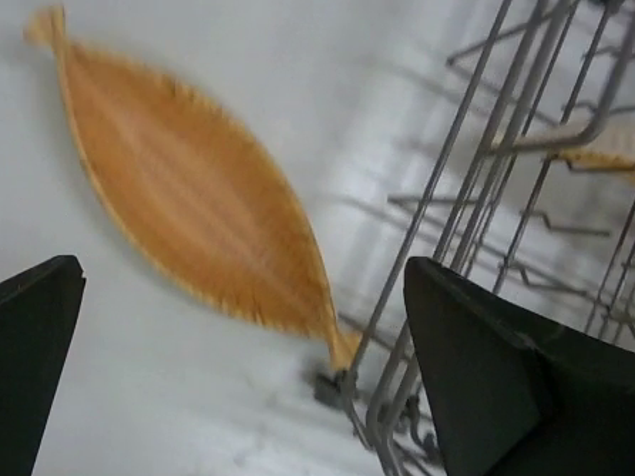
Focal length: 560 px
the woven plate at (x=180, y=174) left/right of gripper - Left
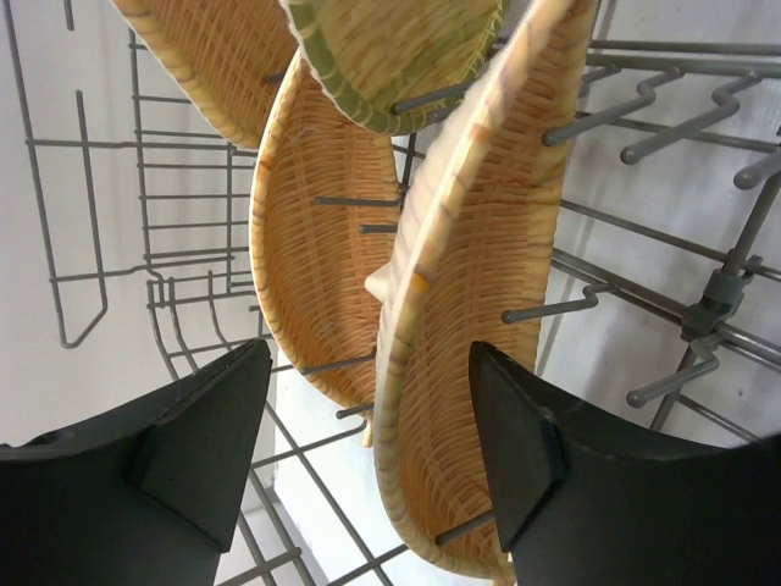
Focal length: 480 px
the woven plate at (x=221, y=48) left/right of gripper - Left
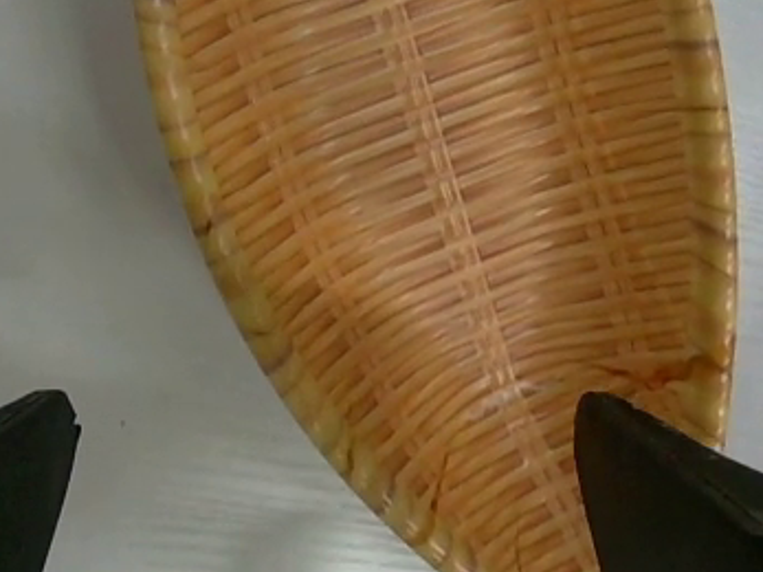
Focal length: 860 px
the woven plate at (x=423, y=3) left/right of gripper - Right
